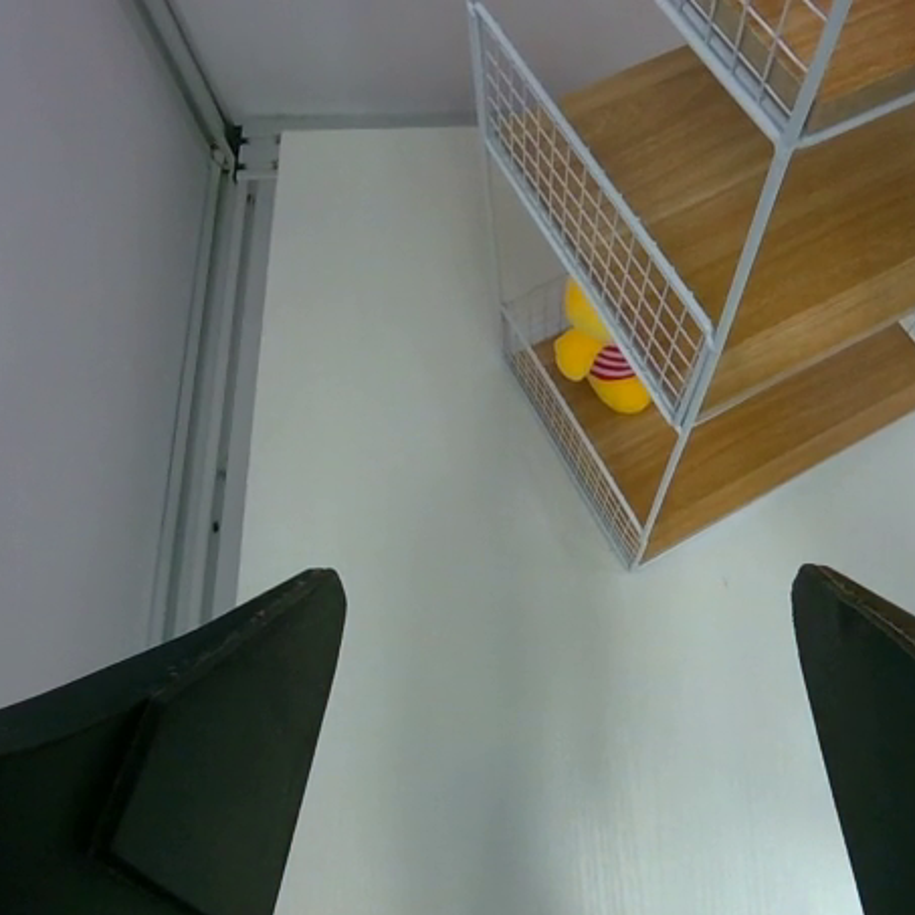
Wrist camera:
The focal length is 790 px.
- Would the gripper still be short of the small yellow toy located at (586, 354) after advancing 0.2 m in the direction it points?
- Yes
- For alignment with the small yellow toy located at (586, 354), is a left correction of the hand required?
- No
